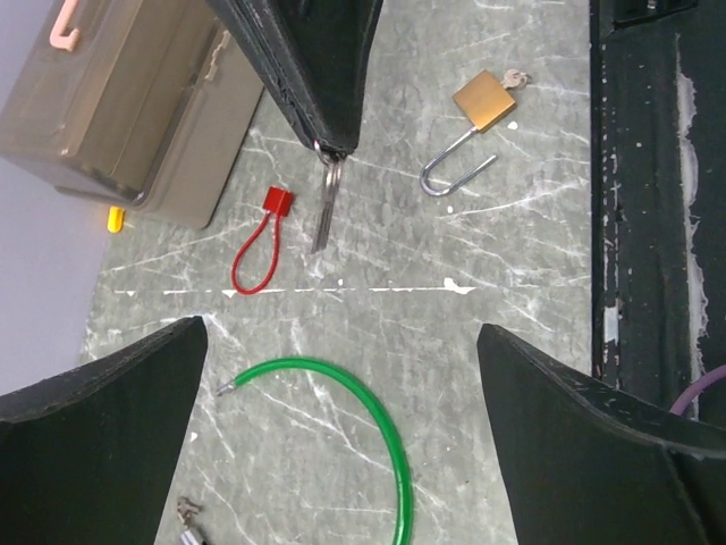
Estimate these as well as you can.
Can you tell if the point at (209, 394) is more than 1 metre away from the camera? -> nope
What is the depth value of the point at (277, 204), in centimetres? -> 60
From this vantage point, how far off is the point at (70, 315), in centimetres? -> 73
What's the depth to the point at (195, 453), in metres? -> 0.57
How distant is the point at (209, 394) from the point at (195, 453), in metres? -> 0.07
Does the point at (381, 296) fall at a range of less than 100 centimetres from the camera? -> yep
